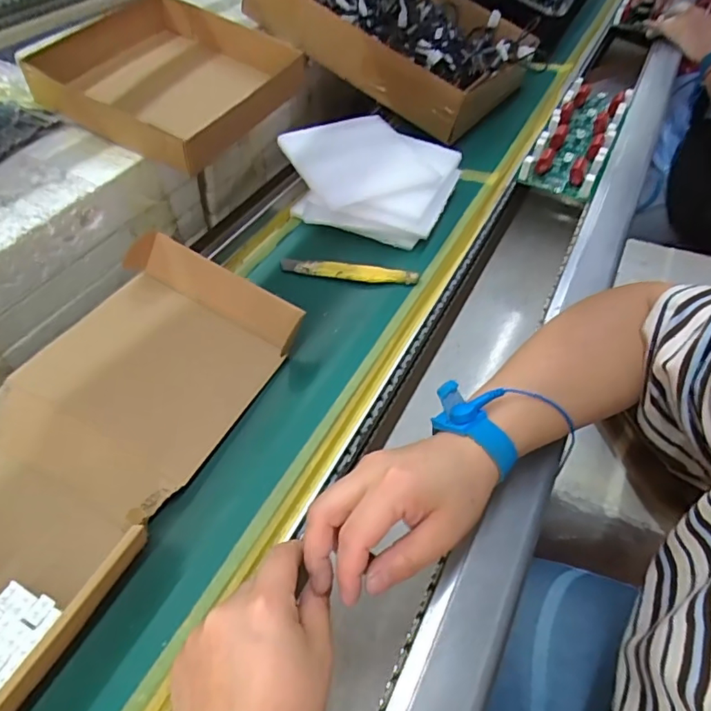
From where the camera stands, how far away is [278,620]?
252 millimetres

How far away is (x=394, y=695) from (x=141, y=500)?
0.197 meters

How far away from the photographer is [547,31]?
90.7 centimetres

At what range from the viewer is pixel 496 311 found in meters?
0.641

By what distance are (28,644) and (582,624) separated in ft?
1.401

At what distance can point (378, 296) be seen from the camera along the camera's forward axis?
49.2 cm

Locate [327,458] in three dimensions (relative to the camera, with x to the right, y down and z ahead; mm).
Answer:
(-21, 76, 387)

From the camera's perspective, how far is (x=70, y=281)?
540 millimetres

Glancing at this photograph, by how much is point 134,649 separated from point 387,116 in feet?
2.190

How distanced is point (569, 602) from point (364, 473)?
1.014 feet

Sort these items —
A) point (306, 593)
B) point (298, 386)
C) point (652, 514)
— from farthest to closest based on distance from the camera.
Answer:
point (652, 514), point (298, 386), point (306, 593)

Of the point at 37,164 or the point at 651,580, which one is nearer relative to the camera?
the point at 651,580

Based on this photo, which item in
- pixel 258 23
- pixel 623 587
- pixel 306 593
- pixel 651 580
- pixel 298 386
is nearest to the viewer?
pixel 306 593

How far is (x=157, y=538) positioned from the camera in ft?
1.114

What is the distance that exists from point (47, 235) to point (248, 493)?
0.315 meters

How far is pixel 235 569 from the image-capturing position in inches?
12.82

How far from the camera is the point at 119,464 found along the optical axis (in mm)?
357

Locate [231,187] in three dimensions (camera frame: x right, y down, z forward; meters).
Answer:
(-0.165, -0.224, 0.699)

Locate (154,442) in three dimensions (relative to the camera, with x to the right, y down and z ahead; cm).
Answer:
(-14.2, 6.2, 37.2)

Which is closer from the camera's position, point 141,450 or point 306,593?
point 306,593

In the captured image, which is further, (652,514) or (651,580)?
(652,514)

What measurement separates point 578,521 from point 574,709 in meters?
0.238

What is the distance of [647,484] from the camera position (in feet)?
1.987
